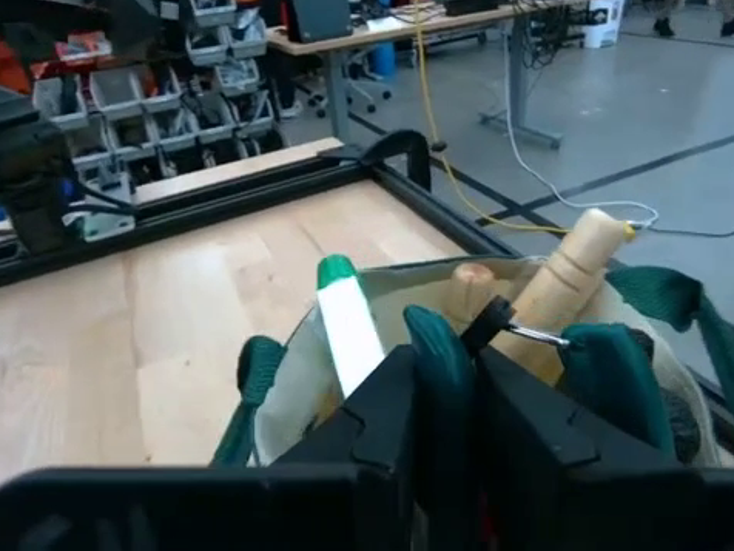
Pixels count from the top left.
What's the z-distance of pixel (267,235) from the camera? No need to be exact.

55cm

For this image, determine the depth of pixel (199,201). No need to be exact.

61cm

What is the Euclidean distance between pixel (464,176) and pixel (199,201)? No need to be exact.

226cm

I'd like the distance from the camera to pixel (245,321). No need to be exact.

43cm

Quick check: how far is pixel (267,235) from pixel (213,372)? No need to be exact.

20cm

